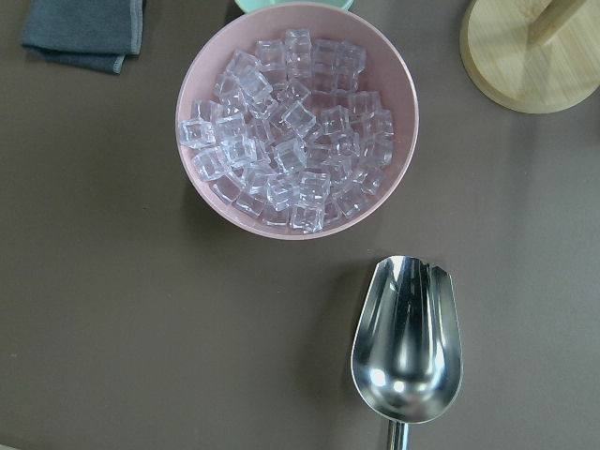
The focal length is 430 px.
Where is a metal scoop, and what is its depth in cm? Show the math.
Pixel: (407, 361)
Edges: (352, 352), (460, 352)
Span in pixels = 460 - 352 = 108 px
Real span: about 9.7 cm
Depth = focal length * real span / span in pixels = 430 * 9.7 / 108 = 38.6 cm
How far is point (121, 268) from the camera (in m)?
0.45
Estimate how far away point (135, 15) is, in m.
0.46
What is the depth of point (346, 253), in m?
0.44
